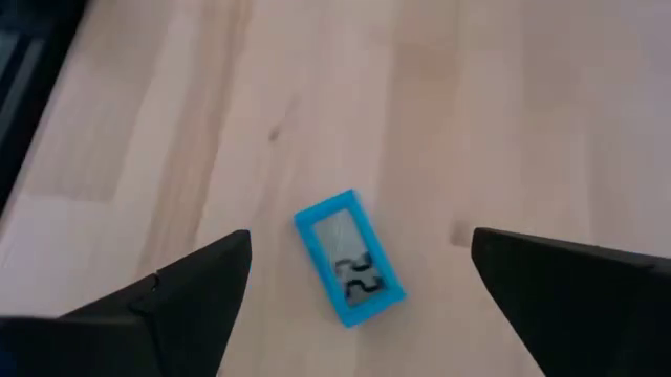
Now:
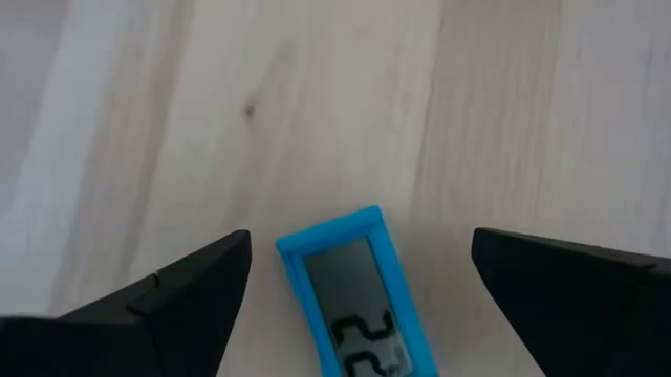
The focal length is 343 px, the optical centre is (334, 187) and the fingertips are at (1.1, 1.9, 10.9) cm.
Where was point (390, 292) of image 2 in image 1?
[367, 241]
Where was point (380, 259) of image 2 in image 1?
[357, 221]
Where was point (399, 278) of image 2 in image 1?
[371, 233]
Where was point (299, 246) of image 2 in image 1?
[308, 217]
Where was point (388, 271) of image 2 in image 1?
[364, 229]
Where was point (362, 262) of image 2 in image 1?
[347, 224]
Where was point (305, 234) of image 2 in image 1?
[311, 209]
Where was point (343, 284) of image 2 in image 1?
[337, 239]
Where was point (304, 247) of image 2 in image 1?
[311, 217]
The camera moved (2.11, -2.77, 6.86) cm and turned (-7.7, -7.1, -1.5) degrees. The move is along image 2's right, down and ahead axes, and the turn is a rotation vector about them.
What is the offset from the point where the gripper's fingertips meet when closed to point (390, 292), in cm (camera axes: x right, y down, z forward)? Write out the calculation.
Same point in image 1: (367, 241)
Lens distortion: small
Corrected for the turn = (367, 241) rotated by (7.7, 7.1, 1.5) degrees = (409, 196)
Parallax in y = 196 - 292 = -96 px
Pixels from centre = 196 - 187 = 9 px
Depth = (focal length × move down - pixels from centre × move ahead) / parallax = (343 × (-2.77) - 9 × 6.86) / (-96) = (-950.11 - 61.74) / (-96) = -1011.85 / (-96) = 10.5 cm
Right of the camera = (x - centre x) × depth / focal length = (390 - 334) × 10.5 / 343 = 1.7 cm
Down from the camera = (y - centre y) × depth / focal length = (292 - 187) × 10.5 / 343 = 3.2 cm
From the fingertips = (right, down, depth) - fingertips = (1.7, 3.2, 10.5) - (1.1, 1.9, 10.9) = (0.6, 1.3, -0.4) cm
Would the fingertips close on that exact spot? maybe
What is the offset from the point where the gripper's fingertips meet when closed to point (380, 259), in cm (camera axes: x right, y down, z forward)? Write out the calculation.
Same point in image 1: (357, 221)
Lens distortion: small
Corrected for the turn = (357, 221) rotated by (7.7, 7.1, 1.5) degrees = (400, 176)
Parallax in y = 176 - 259 = -83 px
Pixels from centre = 176 - 187 = -11 px
Depth = (focal length × move down - pixels from centre × move ahead) / parallax = (343 × (-2.77) - (-11) × 6.86) / (-83) = (-950.11 - (-75.46)) / (-83) = -874.65 / (-83) = 10.5 cm
Right of the camera = (x - centre x) × depth / focal length = (380 - 334) × 10.5 / 343 = 1.4 cm
Down from the camera = (y - centre y) × depth / focal length = (259 - 187) × 10.5 / 343 = 2.2 cm
From the fingertips = (right, down, depth) - fingertips = (1.4, 2.2, 10.5) - (1.1, 1.9, 10.9) = (0.3, 0.3, -0.4) cm
Would the fingertips close on that exact spot? yes
